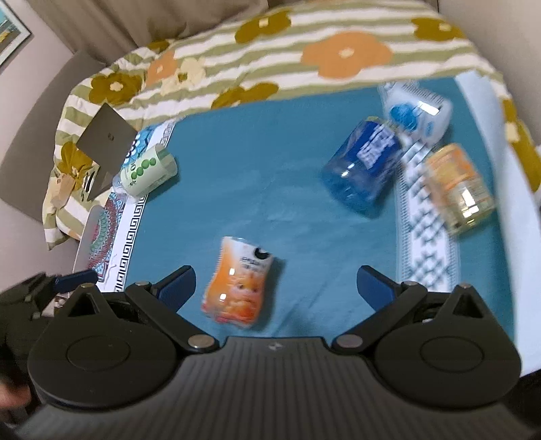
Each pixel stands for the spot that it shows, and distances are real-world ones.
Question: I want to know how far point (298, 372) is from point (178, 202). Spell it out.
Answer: Thirty-seven centimetres.

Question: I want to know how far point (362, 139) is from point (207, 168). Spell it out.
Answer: Twenty-four centimetres.

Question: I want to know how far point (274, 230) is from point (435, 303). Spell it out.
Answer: Twenty-four centimetres.

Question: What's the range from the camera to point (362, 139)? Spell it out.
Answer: Twenty-four centimetres.

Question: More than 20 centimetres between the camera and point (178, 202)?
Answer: Yes.

